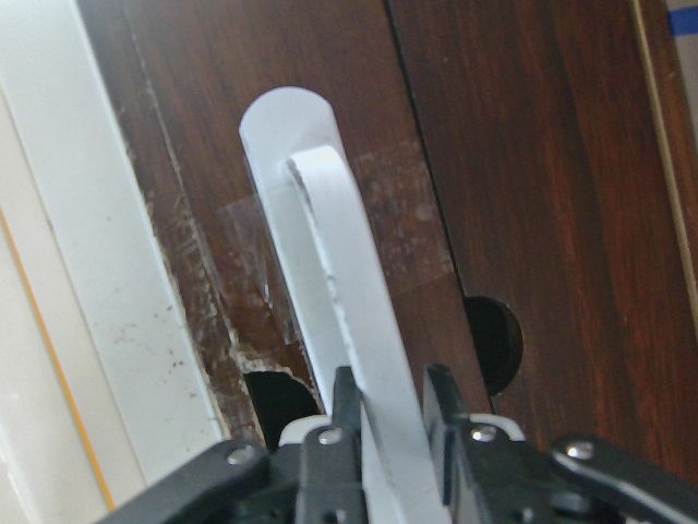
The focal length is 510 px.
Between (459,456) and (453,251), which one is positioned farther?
(453,251)

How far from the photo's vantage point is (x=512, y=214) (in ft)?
0.612

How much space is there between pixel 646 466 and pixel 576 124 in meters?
0.133

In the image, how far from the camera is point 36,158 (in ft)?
0.494

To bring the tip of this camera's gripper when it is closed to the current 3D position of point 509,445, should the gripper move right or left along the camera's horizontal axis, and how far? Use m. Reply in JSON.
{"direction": "right", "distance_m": 0.020}

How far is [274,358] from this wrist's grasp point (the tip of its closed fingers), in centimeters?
4.0

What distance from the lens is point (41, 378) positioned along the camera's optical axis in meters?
0.157

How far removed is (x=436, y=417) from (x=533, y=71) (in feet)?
0.426

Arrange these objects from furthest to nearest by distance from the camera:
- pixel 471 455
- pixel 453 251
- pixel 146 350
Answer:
pixel 453 251
pixel 146 350
pixel 471 455

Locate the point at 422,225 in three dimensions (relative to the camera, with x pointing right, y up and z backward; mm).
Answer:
(22, 12, -177)

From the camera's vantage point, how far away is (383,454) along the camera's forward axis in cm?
13.9

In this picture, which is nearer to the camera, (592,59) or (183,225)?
(183,225)

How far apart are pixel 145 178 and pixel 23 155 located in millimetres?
35

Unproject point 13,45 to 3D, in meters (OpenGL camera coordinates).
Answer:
(-0.100, 0.062, -0.147)

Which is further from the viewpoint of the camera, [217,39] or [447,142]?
[447,142]

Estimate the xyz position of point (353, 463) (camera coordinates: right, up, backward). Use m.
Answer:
(-0.001, -0.038, -0.097)

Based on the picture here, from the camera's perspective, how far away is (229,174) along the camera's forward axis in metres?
0.159

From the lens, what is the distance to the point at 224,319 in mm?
162

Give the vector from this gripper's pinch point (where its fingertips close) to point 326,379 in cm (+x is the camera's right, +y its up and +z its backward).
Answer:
(-2.1, 0.1, 0.0)

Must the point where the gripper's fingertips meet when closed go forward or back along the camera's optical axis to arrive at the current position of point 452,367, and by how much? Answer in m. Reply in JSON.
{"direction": "forward", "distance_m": 0.024}

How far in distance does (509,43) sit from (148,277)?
14.7cm

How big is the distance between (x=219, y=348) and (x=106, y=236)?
49mm

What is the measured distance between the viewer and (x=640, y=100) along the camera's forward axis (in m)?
0.196

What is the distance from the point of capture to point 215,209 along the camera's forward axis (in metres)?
0.159

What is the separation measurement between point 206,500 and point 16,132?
12.3cm

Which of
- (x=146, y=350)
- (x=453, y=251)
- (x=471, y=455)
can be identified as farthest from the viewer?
(x=453, y=251)

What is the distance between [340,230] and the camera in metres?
0.136
